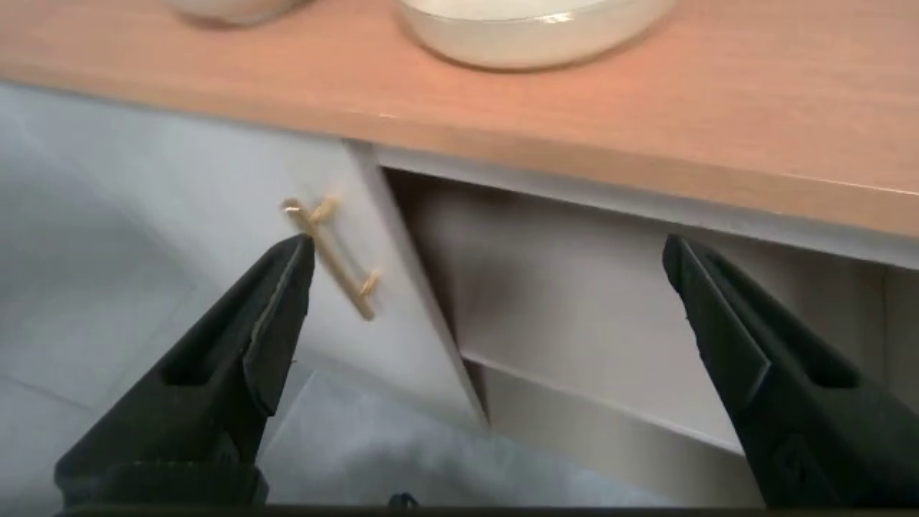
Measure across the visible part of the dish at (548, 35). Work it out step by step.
Real span ≈ 9.7 cm
Edge pixels: (414, 35), (638, 35)
Span in the image = 638 - 414 = 224 px
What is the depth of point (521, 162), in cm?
18.1
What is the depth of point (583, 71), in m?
0.191
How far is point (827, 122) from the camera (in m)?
0.152
